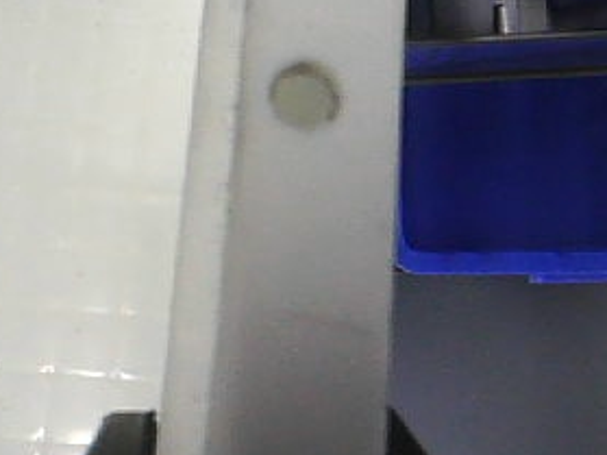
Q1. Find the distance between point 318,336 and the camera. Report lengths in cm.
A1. 8.3 cm

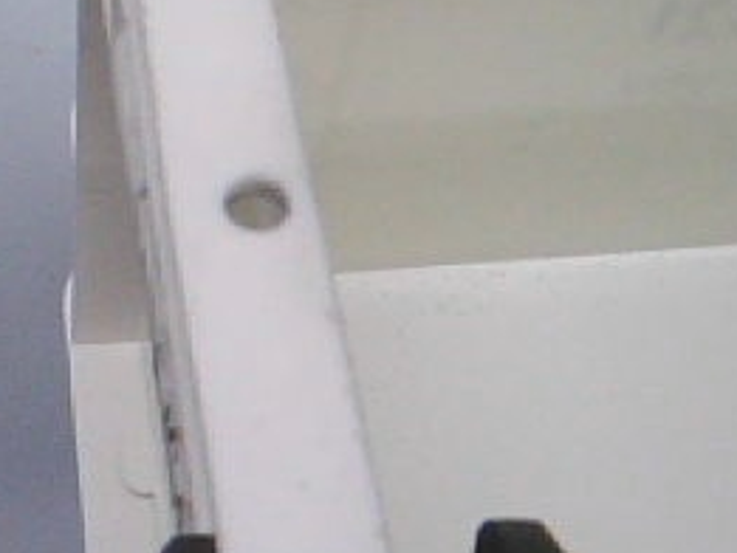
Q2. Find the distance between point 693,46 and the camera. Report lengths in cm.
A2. 32.3 cm

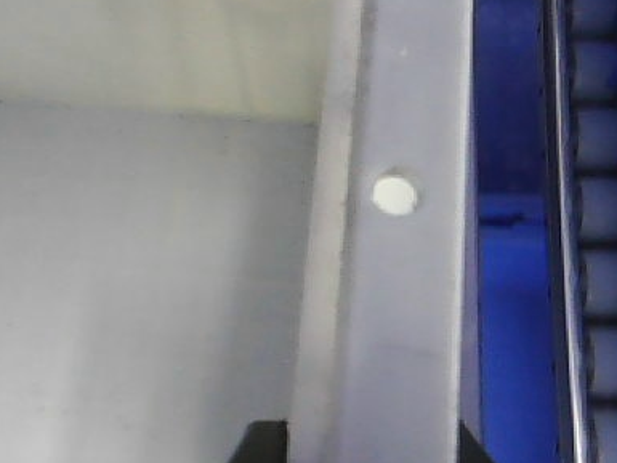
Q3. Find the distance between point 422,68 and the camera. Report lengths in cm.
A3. 10.1 cm

